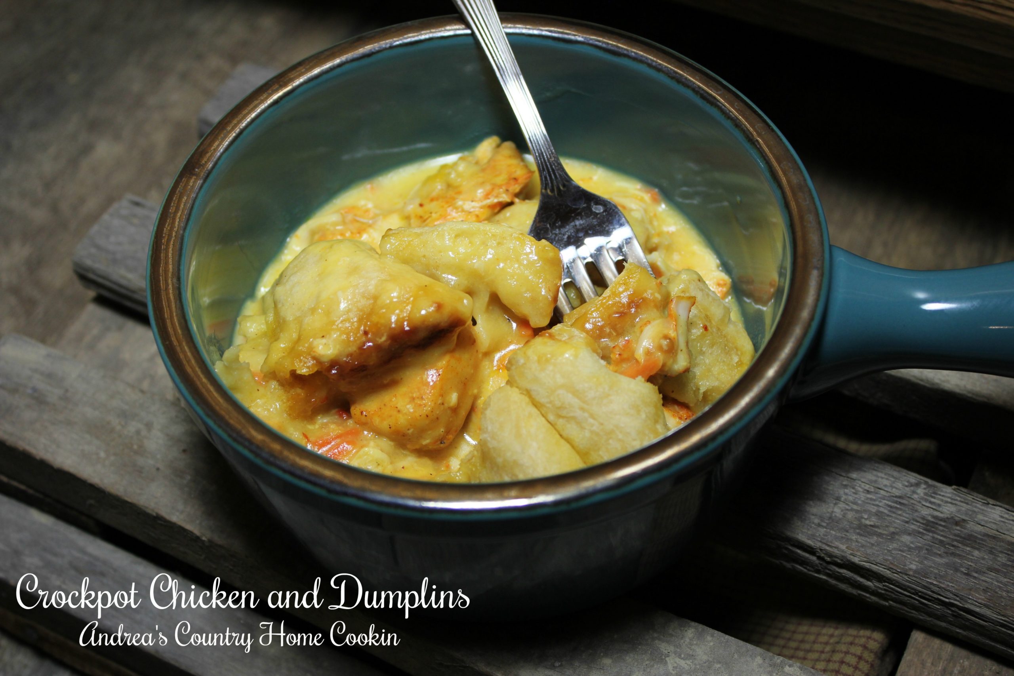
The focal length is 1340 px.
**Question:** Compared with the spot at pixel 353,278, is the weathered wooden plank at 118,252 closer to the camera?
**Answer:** no

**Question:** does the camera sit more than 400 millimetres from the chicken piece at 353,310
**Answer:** no

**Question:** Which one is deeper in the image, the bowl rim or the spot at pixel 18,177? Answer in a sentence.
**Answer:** Looking at the spot at pixel 18,177 and the bowl rim, the one further back is the spot at pixel 18,177.

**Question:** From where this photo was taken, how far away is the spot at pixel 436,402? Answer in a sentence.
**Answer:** The camera is separated from the spot at pixel 436,402 by 271 millimetres.

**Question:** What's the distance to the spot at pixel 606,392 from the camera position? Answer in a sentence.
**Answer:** The spot at pixel 606,392 has a depth from the camera of 260 millimetres.

